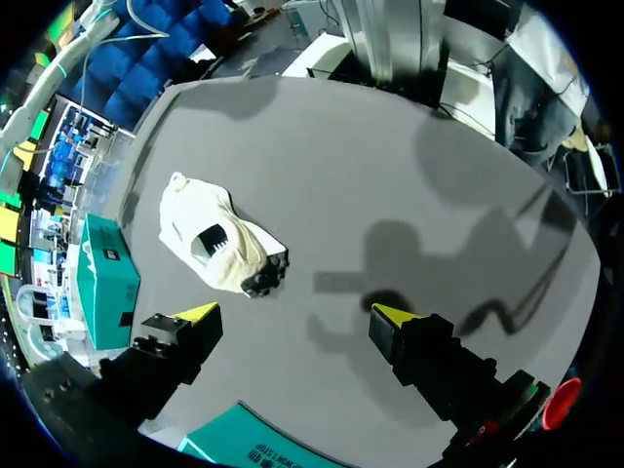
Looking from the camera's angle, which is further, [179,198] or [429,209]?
[179,198]

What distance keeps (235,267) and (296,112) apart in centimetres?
29.1

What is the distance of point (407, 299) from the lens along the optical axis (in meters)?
0.224

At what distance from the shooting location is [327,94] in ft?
1.046

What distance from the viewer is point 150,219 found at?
43.4cm

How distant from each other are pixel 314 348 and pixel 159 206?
1.553ft

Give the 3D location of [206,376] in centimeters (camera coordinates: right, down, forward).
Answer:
(-19.4, 28.9, 30.1)

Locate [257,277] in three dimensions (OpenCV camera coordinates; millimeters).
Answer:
(-50, 50, 220)

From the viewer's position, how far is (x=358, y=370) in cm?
22.5

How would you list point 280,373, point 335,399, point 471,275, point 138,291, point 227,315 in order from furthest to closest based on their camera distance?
point 138,291, point 227,315, point 280,373, point 335,399, point 471,275

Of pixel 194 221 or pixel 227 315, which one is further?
pixel 227 315

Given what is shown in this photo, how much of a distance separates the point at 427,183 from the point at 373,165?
0.265 ft

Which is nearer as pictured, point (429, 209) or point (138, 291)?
point (429, 209)

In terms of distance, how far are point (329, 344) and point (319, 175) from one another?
0.239 meters

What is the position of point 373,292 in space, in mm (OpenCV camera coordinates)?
(88, 76, 241)

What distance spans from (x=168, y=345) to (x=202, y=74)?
3.140 m

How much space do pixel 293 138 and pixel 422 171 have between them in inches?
8.26

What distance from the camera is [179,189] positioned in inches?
11.91

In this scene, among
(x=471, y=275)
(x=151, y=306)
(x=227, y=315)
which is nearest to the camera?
(x=471, y=275)

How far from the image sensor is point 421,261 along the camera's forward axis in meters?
0.227

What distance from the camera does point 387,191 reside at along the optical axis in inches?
10.11

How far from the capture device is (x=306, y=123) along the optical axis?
1.047 feet

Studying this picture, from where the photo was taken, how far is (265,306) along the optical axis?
0.286m
